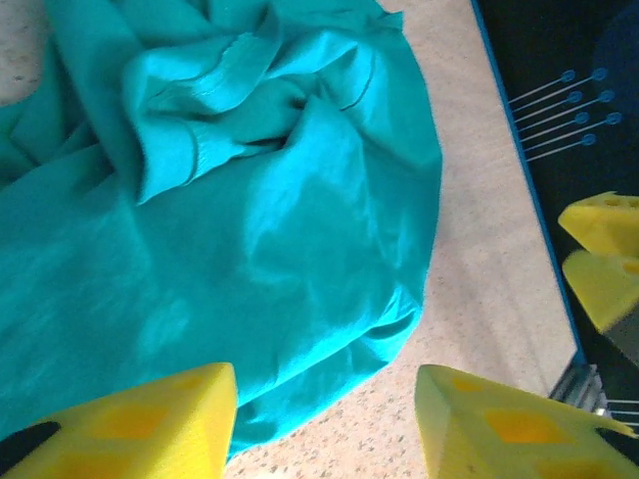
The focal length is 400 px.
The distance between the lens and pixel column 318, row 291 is 0.185m.
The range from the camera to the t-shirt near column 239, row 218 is 0.162m.
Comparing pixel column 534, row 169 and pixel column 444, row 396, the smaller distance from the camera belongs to pixel column 444, row 396.
